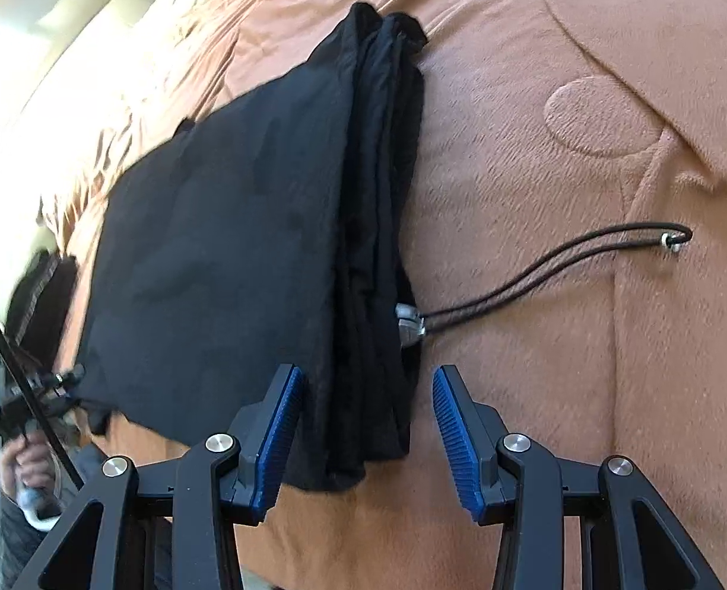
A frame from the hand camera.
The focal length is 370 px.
The camera depth at the black drawstring at (x=549, y=267) is 12.6 cm.
Of the surface at (x=605, y=343) and the surface at (x=270, y=182), the one farther from the camera is the surface at (x=270, y=182).
In the real scene, the surface at (x=270, y=182) and the surface at (x=94, y=410) are separated by 36.1 cm, point to point.
